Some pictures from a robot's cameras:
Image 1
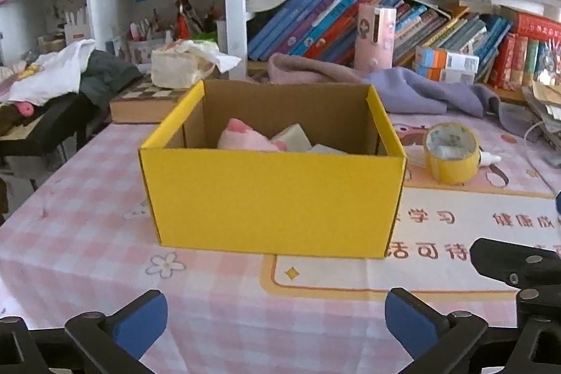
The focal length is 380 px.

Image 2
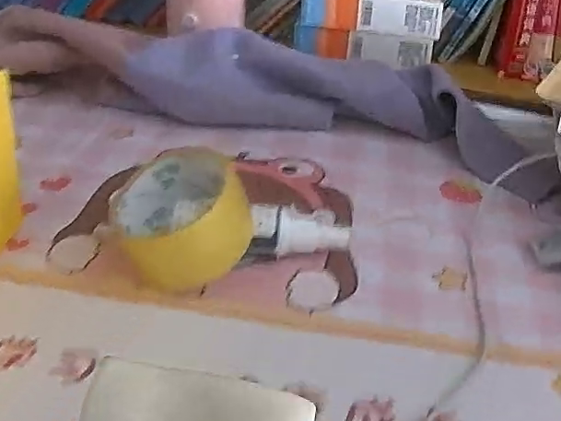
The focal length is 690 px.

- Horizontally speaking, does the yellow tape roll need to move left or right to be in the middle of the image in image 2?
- right
